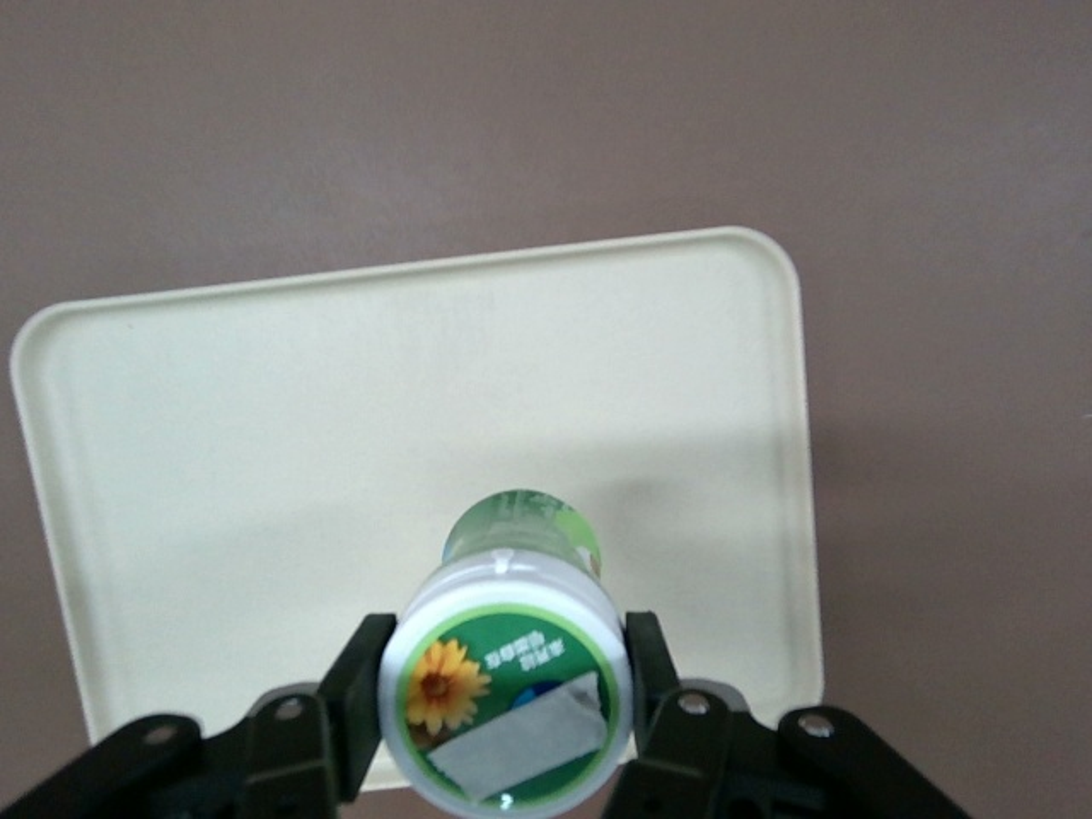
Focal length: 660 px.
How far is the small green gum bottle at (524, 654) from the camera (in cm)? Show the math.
True size: about 4.9 cm
Edge pixels: (383, 654), (627, 654)
Apparent size = 627 - 383 = 244 px
Distance = focal length * true size / apparent size = 660 * 4.9 / 244 = 13.3 cm
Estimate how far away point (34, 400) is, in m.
0.328
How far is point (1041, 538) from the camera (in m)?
0.348
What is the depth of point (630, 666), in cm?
13.2
